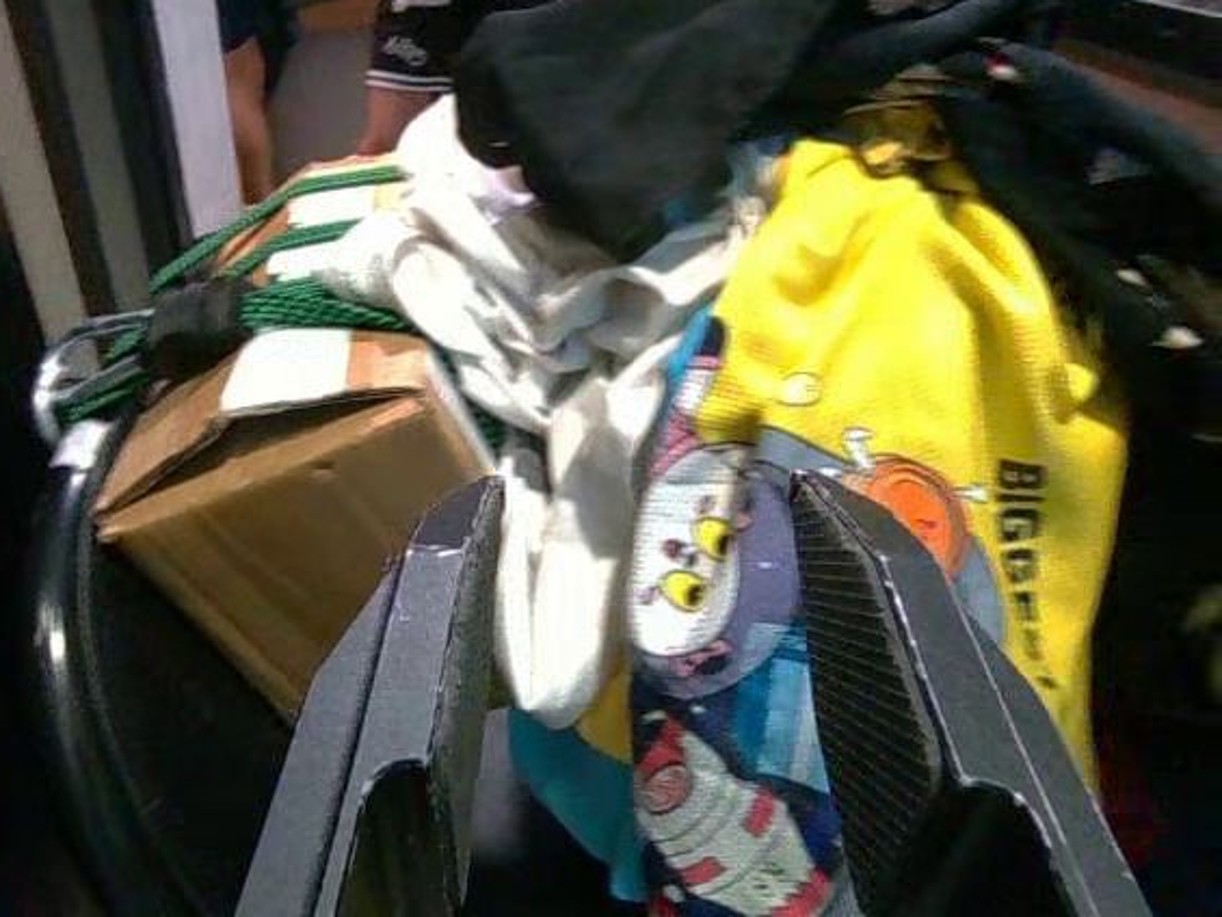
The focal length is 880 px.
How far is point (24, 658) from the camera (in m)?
0.25
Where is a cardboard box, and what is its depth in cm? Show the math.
Pixel: (267, 485)
Opposite edges: (183, 609), (401, 335)
Size in the image = √((401 - 183)² + (609 - 335)²) = 350 px
Physical size ≈ 11.0 cm
Depth = focal length × physical size / size in the image = 880 × 11.0 / 350 = 27.7 cm
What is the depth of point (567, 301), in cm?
27.2
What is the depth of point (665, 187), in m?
0.24
